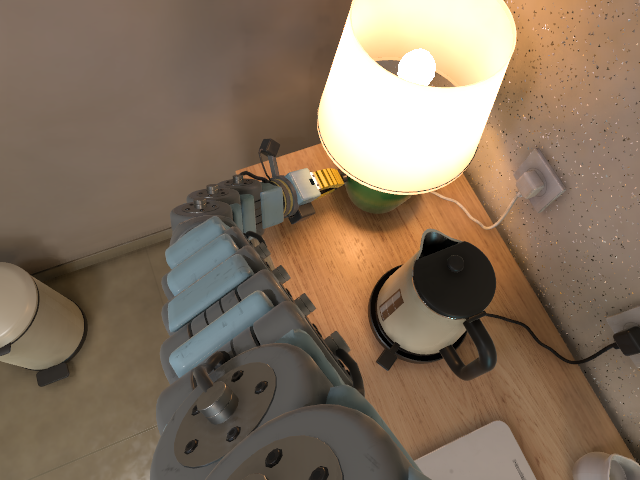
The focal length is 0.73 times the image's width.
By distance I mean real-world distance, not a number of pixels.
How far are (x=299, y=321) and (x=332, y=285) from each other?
0.61 meters

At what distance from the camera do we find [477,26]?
2.190 feet

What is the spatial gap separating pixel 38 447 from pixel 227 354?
1.55 m

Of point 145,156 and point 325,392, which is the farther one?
point 145,156

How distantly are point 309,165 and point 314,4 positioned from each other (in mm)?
380

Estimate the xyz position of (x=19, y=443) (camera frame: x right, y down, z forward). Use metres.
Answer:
(-0.923, 0.625, 1.459)

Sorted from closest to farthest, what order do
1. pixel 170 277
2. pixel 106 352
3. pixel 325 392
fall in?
pixel 325 392 → pixel 170 277 → pixel 106 352

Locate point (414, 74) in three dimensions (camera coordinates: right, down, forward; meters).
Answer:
(0.126, -0.220, 0.631)

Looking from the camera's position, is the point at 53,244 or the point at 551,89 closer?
the point at 551,89

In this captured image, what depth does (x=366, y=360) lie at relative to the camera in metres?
0.83

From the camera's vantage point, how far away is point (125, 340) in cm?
159.6

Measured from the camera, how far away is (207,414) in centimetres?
20.3

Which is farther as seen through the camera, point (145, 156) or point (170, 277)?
point (145, 156)

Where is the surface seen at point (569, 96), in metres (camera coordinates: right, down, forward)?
(0.356, -0.204, 0.677)

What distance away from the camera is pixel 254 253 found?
39.8cm

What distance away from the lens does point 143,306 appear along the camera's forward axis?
1.64m

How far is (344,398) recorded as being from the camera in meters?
0.19

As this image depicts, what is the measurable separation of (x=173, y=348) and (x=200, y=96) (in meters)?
0.96

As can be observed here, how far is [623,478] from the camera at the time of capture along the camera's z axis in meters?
0.74

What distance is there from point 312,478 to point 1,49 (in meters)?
1.01

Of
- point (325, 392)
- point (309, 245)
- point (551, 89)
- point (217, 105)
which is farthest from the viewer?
point (217, 105)

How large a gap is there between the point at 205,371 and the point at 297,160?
2.576 feet

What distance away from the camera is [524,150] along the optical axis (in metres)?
0.81
